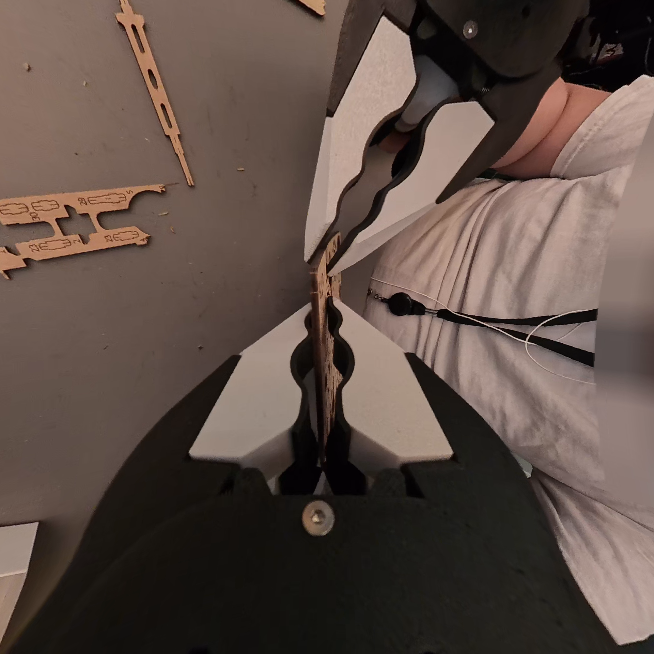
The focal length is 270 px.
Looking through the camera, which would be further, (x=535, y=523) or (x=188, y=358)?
(x=188, y=358)

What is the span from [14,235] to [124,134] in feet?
0.24

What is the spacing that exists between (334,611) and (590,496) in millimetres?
378

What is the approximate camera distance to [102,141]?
0.14 metres

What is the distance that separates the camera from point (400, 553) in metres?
0.05

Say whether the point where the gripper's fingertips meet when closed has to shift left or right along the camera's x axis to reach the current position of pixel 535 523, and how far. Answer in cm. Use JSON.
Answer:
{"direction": "right", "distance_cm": 4.1}

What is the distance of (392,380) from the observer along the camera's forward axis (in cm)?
8.4

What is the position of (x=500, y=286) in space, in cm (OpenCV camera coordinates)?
(20.3, -4.8, 32.1)

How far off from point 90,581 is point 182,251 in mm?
171

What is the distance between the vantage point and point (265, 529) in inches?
1.92

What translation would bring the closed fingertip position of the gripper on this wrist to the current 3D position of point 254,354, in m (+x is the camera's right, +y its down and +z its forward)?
(-0.025, 0.024, -0.057)

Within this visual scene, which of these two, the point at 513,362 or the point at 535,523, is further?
the point at 513,362

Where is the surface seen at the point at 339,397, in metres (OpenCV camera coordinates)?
(0.004, 0.020, 0.079)

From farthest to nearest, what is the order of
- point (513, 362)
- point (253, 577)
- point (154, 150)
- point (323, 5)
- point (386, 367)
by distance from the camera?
point (513, 362)
point (323, 5)
point (154, 150)
point (386, 367)
point (253, 577)

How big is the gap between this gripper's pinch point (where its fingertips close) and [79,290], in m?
0.14

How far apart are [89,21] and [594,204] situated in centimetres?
41.0

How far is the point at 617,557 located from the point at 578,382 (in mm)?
150

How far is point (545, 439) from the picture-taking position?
303mm

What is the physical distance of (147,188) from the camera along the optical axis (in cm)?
15.6

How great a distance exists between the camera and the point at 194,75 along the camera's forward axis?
0.15 m

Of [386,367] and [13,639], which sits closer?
[386,367]

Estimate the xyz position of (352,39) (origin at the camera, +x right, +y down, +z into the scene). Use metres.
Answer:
(0.010, -0.117, 0.112)

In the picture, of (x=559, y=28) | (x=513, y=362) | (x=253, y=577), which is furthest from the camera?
(x=513, y=362)

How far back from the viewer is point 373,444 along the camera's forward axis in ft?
0.22

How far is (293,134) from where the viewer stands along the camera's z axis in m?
0.20

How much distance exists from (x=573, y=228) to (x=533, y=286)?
6.7 cm

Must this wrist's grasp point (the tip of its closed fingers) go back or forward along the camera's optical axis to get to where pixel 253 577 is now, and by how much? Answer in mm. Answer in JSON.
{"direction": "back", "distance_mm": 109}
